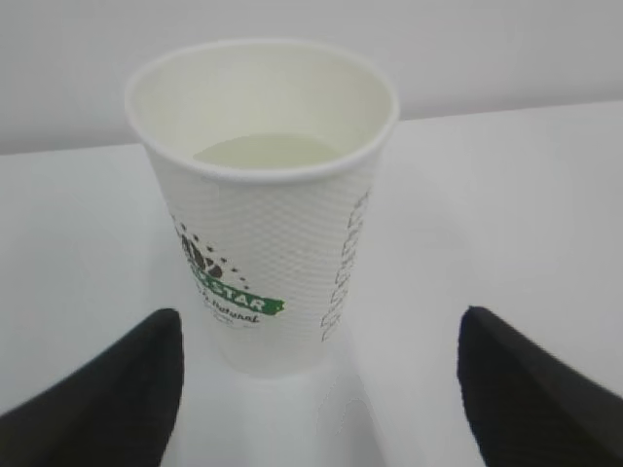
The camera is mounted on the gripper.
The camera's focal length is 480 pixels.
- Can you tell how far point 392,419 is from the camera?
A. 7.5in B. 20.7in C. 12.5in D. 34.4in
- A
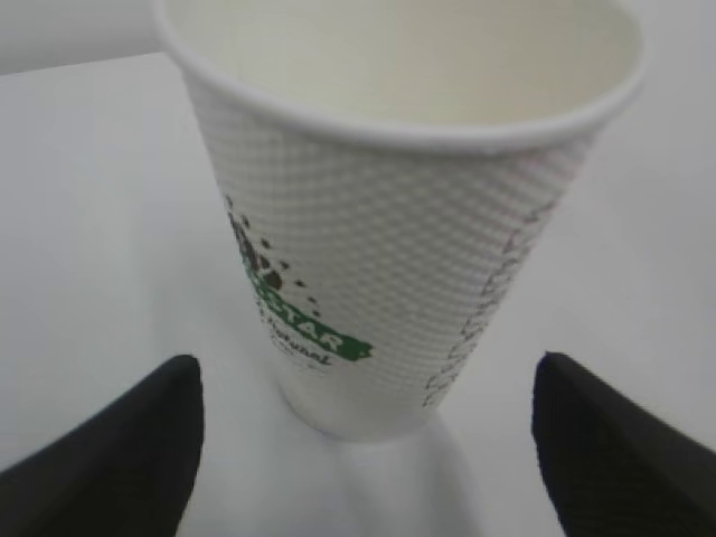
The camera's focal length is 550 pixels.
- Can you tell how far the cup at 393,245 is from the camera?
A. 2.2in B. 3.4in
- B
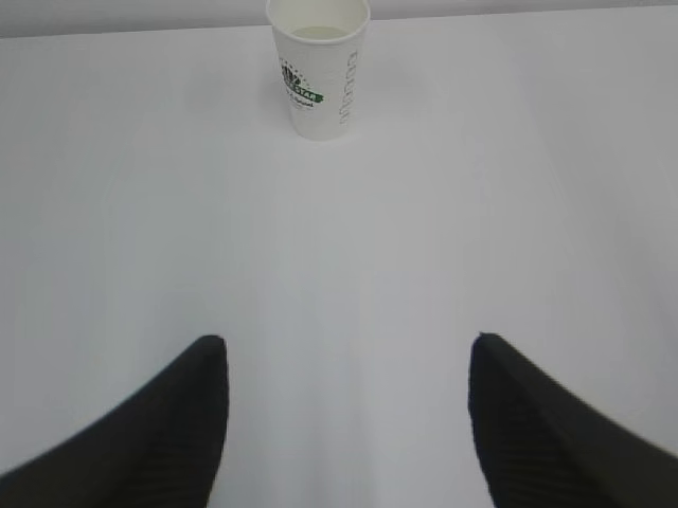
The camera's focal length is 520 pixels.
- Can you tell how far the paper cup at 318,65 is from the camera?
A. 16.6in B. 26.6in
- A
